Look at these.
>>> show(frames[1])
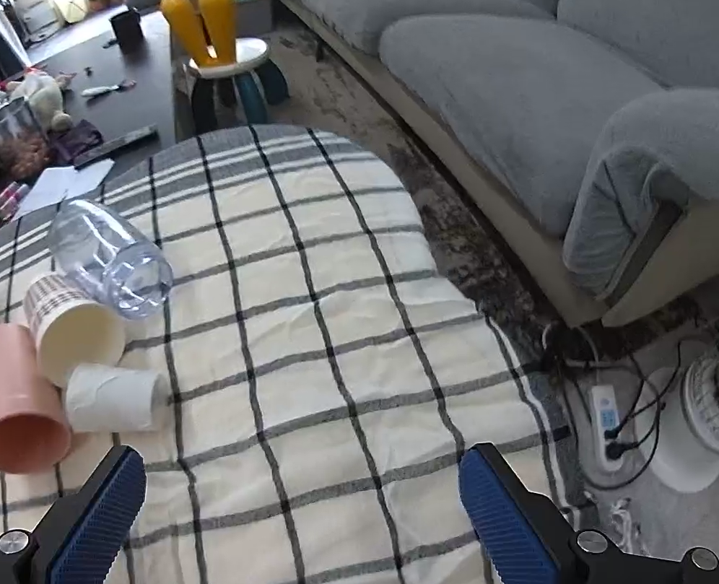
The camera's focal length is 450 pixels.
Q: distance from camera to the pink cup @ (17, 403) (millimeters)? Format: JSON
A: {"estimate_mm": 215}
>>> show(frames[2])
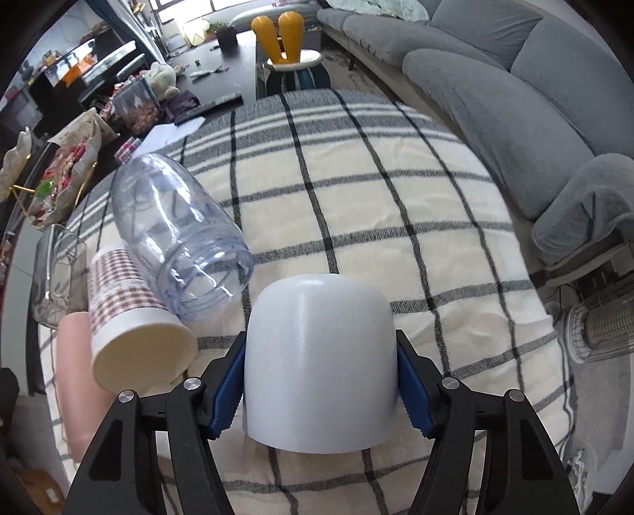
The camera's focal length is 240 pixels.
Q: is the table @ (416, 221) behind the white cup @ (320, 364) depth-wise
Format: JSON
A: {"estimate": true}
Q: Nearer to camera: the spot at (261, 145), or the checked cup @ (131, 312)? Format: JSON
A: {"estimate": "checked cup @ (131, 312)"}
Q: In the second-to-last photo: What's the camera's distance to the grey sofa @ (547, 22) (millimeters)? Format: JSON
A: {"estimate_mm": 988}
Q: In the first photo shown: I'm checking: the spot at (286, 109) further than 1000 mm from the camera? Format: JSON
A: {"estimate": true}
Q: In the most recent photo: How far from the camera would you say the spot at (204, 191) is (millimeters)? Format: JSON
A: {"estimate_mm": 131}
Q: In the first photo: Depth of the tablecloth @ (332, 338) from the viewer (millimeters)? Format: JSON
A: {"estimate_mm": 315}
